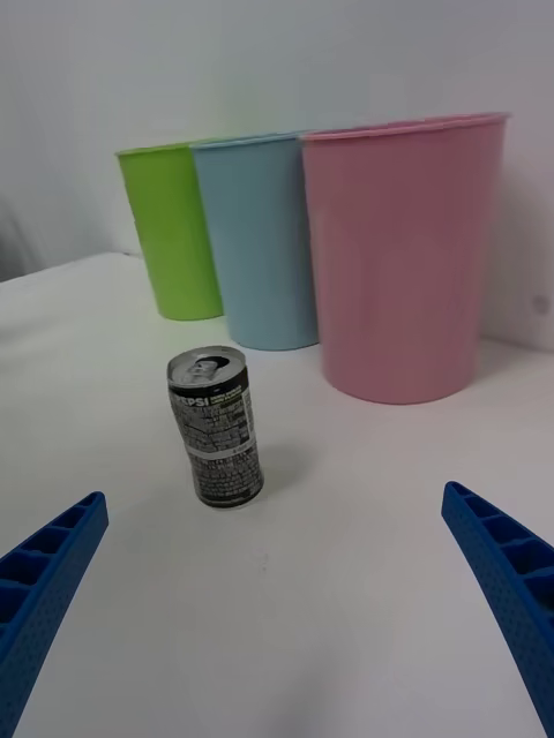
Question: The spot at 200,66 is further than the spot at 255,542 by how much? I need it in cm. A rough figure will do. Reply in plain English.
Answer: With the spot at 255,542 set to zero depth, the spot at 200,66 sits at 34 centimeters.

Question: Camera distance of the spot at 29,205? I need it in cm. A rough figure will do. Reply in plain English.
Answer: The distance between the lens and the spot at 29,205 is 139 centimeters.

Question: Estimate the camera's range to the spot at 88,241. I need it in cm. A rough figure will do. Reply in plain English.
Answer: Seen from the camera, the spot at 88,241 lies at a depth of 119 centimeters.

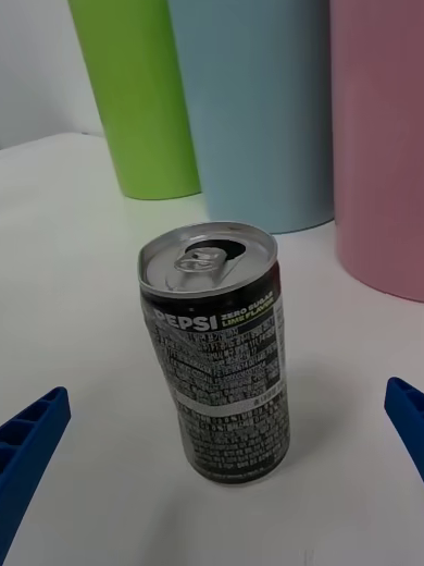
Question: The spot at 50,207 is further than the spot at 382,171 by how much? I need it in cm. A rough figure will do. Reply in plain English.
Answer: With the spot at 382,171 set to zero depth, the spot at 50,207 sits at 29 centimeters.

Question: Camera distance of the spot at 387,46? I need it in cm. A rough figure will do. Reply in plain English.
Answer: The distance between the lens and the spot at 387,46 is 22 centimeters.

Question: Estimate the camera's range to the spot at 186,117. I need it in cm. A rough figure will do. Reply in plain English.
Answer: Seen from the camera, the spot at 186,117 lies at a depth of 46 centimeters.

